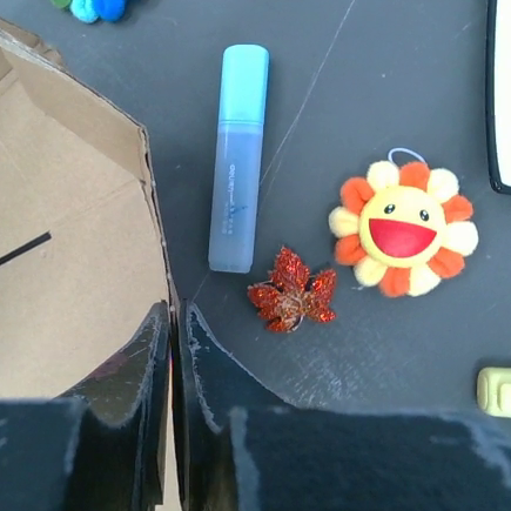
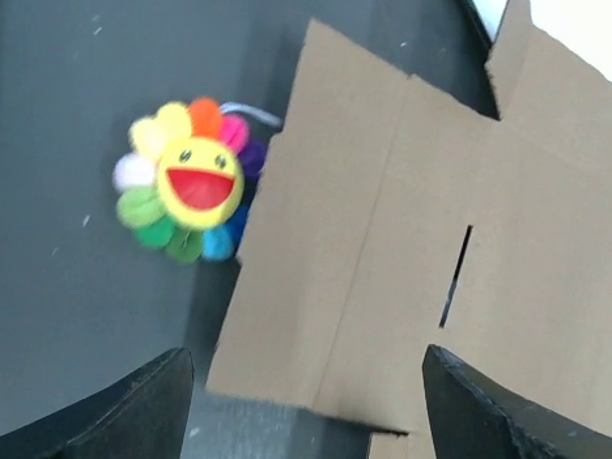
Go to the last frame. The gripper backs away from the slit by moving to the left.
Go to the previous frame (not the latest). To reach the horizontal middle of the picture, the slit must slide right.
